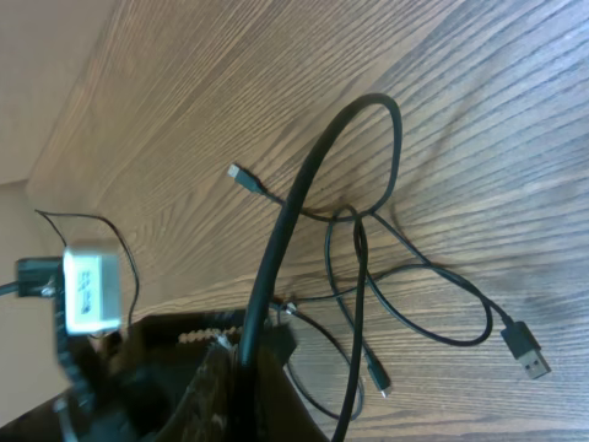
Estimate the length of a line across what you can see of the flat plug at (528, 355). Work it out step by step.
Physical span ≈ 4.1 cm
Opposite edges: (508, 321), (541, 376)
Span in the image = sqrt((541 - 508)^2 + (376 - 321)^2) = 64 px
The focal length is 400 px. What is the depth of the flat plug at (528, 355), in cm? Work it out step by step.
Distance from the camera = focal length * physical span / span in the image = 400 * 4.1 / 64 = 25.6 cm
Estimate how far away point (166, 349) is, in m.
0.193
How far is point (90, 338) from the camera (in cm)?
19.0
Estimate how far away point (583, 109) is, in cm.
21.8
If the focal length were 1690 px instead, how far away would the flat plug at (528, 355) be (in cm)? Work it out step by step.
Distance from the camera = focal length * physical span / span in the image = 1690 * 4.1 / 64 = 108.3 cm
